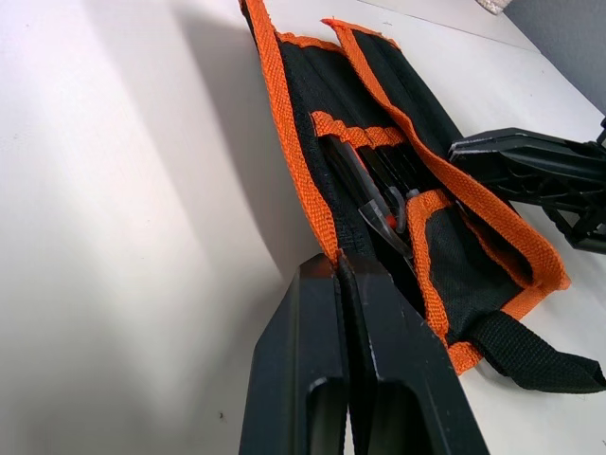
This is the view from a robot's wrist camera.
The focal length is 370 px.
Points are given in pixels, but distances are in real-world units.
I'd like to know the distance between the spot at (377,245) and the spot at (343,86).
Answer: Approximately 7.8 centimetres.
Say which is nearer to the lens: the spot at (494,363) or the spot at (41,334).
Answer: Pretty sure it's the spot at (41,334).
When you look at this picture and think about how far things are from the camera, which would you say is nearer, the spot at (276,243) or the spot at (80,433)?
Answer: The spot at (80,433), I think.
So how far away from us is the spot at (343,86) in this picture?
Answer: About 16.7 centimetres from the camera.
